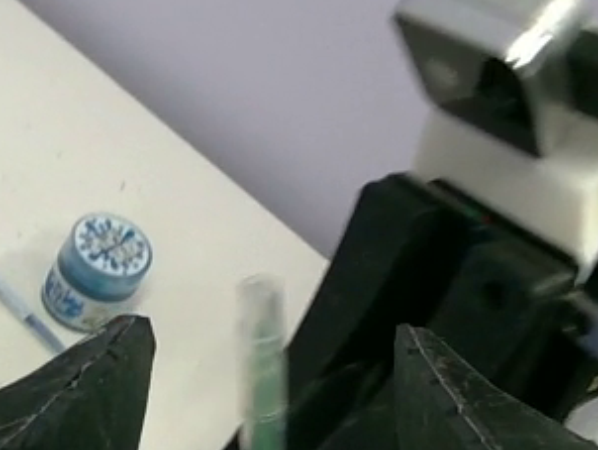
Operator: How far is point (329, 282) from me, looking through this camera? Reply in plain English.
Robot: From where the picture was taken, point (329, 282) is about 0.207 m away.
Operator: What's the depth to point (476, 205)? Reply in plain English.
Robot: Point (476, 205) appears at a camera distance of 0.210 m.
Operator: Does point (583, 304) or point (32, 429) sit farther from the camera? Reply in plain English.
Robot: Given point (583, 304) and point (32, 429), the farther one from the lens is point (583, 304).
